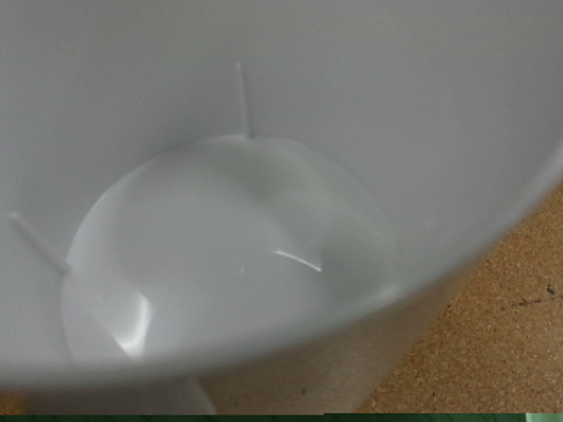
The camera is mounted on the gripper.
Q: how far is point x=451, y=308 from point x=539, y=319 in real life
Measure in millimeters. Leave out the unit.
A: 54
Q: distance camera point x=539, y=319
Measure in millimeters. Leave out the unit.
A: 339
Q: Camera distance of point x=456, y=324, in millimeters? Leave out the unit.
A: 338
